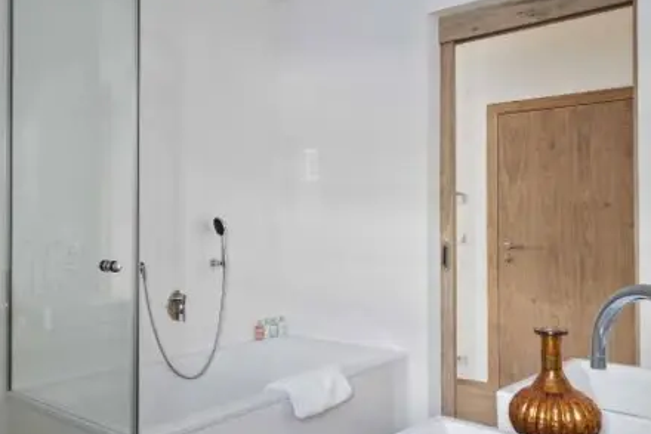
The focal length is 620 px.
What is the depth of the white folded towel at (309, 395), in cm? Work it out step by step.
Opposite edges: (266, 389), (337, 366)
Actual size ~ 30.2 cm
Size in pixels = sqrt((337 - 266)**2 + (389 - 366)**2) = 75 px
Depth = focal length * actual size / size in pixels = 620 * 30.2 / 75 = 249.7 cm
